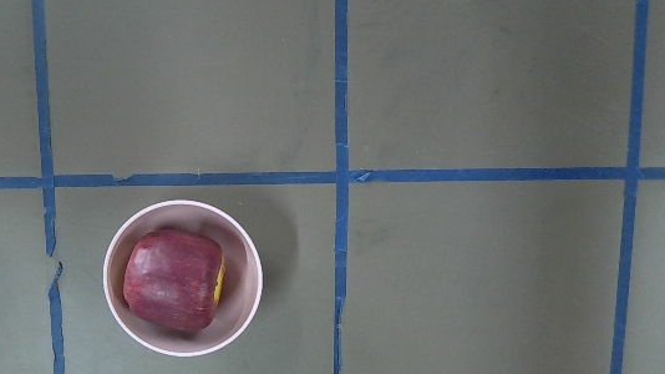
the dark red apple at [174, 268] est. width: 7.0 cm
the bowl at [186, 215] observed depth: 45.9 cm
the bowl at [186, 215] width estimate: 12.0 cm
